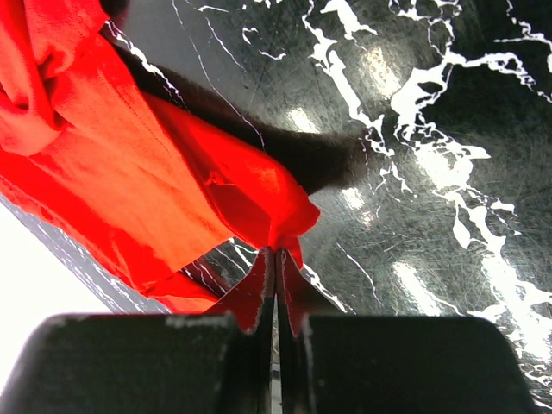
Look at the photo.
Input: Could you estimate how far point (486, 119) is from the camera?
Output: That's 11.8 centimetres.
Input: Could you estimate how far point (73, 273) is from the camera?
Output: That's 76.4 centimetres.
Input: Could you estimate how far point (414, 248) is from the camera?
Output: That's 17.3 centimetres.
Input: Could you estimate how far point (355, 34) is from the camera?
Output: That's 12.4 centimetres.
Input: Could you estimate how far point (28, 37) is from the camera?
Output: That's 20.4 centimetres.
